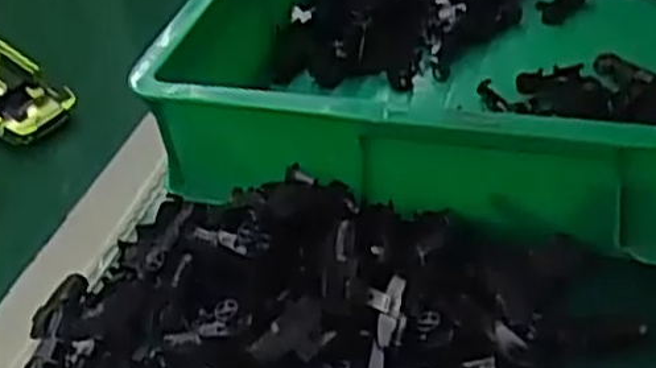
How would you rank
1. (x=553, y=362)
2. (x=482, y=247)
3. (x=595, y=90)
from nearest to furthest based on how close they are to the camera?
1. (x=553, y=362)
2. (x=482, y=247)
3. (x=595, y=90)

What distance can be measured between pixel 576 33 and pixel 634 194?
23.1 centimetres

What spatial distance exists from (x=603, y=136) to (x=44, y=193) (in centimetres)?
32.3

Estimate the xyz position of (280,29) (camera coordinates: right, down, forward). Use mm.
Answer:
(-31, -100, 587)

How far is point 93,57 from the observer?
1148mm

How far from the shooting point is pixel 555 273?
1.403ft

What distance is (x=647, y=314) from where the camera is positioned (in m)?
0.407

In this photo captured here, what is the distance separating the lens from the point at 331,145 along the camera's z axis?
0.440 meters

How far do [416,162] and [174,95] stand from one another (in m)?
0.122

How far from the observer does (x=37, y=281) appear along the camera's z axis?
45.4cm

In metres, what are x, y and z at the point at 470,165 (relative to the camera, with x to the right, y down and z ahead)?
(0.065, -0.008, 0.417)

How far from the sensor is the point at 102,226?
0.485 metres

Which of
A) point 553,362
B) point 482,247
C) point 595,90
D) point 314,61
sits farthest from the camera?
point 314,61

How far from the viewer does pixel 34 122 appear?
58.4 cm

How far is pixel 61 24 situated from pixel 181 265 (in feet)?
2.529

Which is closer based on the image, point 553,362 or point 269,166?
point 553,362

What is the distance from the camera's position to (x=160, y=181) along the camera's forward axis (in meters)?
0.520

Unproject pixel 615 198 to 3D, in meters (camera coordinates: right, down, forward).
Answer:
(0.128, 0.006, 0.414)

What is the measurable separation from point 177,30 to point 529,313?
0.230 metres

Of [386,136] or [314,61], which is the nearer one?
[386,136]

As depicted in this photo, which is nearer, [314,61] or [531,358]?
[531,358]

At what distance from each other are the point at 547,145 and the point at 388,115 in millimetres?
70

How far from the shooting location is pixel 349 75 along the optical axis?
58.0cm
